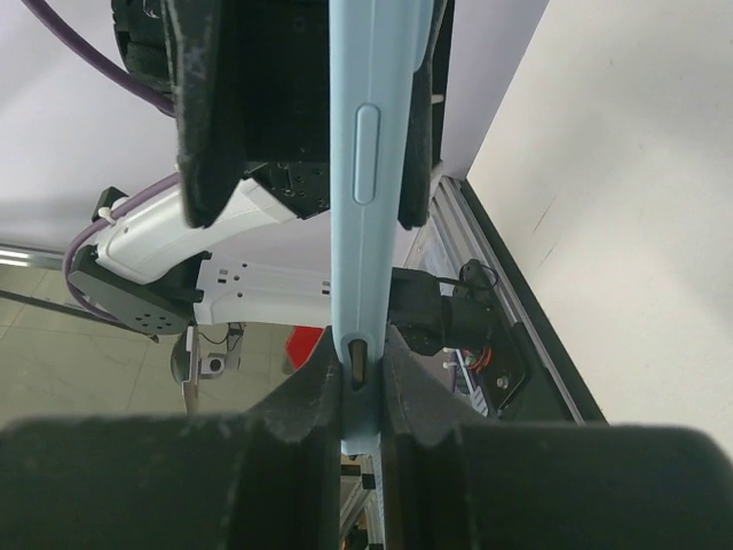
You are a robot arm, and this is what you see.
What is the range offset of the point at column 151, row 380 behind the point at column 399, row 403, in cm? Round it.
The point at column 151, row 380 sits 260 centimeters further back.

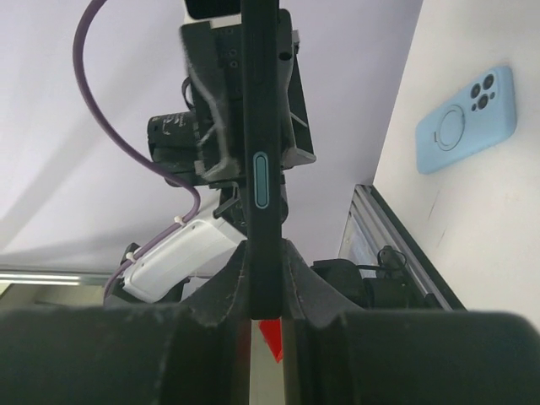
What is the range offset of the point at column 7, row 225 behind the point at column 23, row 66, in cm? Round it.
The point at column 7, row 225 sits 17 centimeters further back.

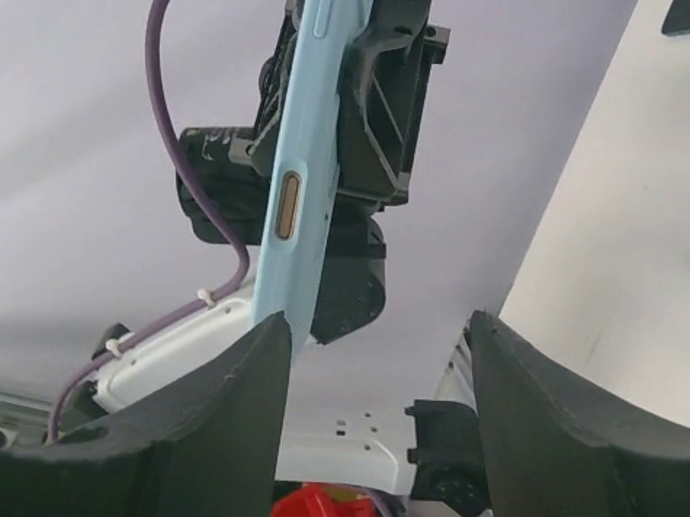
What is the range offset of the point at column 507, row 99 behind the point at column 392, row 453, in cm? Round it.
The point at column 507, row 99 sits 26 centimeters further back.

